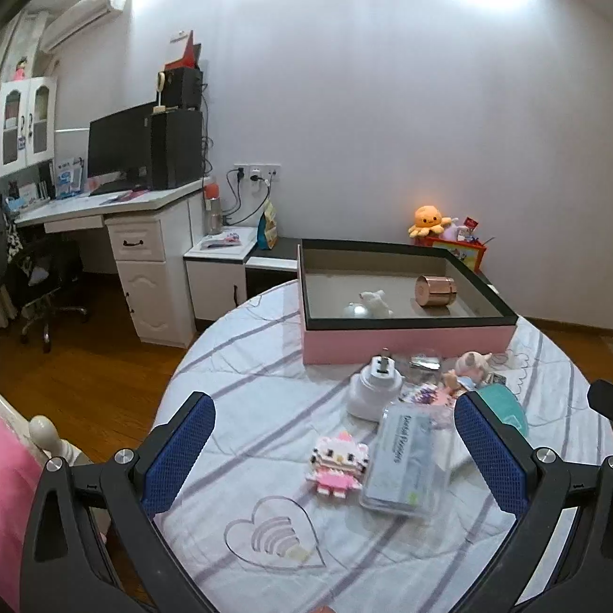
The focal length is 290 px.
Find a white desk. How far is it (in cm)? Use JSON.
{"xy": [103, 208], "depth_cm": 86.6}
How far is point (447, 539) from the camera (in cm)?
15.4
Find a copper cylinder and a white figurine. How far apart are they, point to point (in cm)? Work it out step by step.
Copper cylinder: pixel (434, 291), depth ≈ 40.1 cm
White figurine: pixel (377, 302), depth ≈ 33.6 cm
Gap in the image plane ≈ 9.7 cm
Depth gap = 40.1 - 33.6 = 6.5 cm
Straight-line distance = sqrt(gap in the image plane^2 + depth gap^2) = sqrt(9.7^2 + 6.5^2) = 11.7 cm
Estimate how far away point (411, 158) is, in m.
1.250
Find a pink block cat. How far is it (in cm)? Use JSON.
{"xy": [338, 465], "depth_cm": 19.4}
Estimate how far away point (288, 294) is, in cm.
42.7
